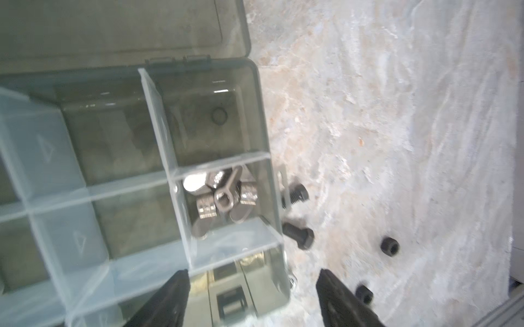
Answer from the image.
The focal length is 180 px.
- If the photo were cut along a vertical line running between the black screw located at (303, 235) and the black hex nut located at (390, 247), which piece would hold the black screw located at (303, 235), the left or right one? Return JSON.
- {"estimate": "left"}
- If the frame were rotated by two half-turns, where would the black screw located at (303, 235) sit relative to the black hex nut located at (390, 247), left or right? Return JSON.
- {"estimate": "left"}
